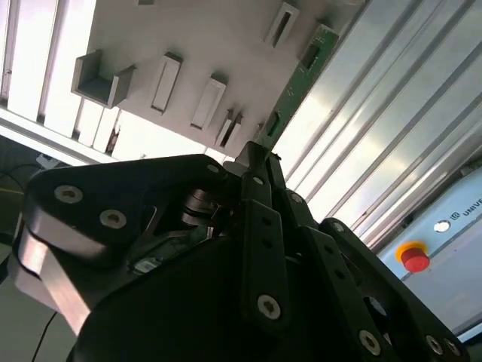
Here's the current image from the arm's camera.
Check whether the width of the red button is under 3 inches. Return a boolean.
true
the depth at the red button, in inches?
13.7
